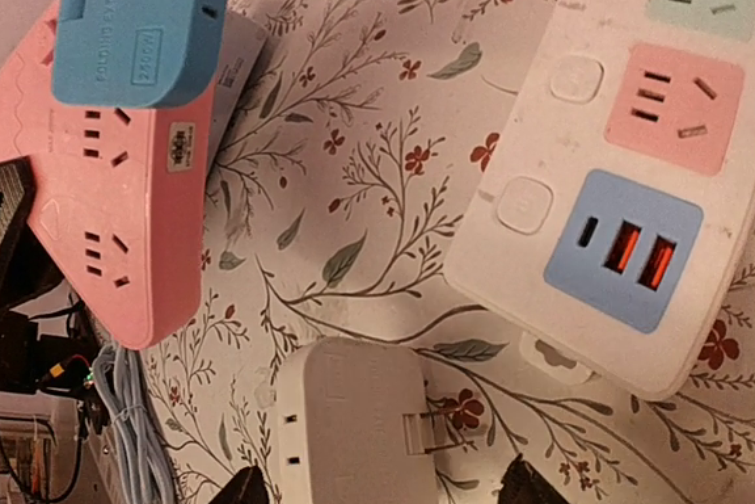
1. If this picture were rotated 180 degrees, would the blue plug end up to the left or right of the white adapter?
right
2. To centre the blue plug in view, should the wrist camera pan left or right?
left
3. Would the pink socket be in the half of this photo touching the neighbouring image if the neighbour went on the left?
yes
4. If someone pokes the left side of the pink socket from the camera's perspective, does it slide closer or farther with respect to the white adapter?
closer
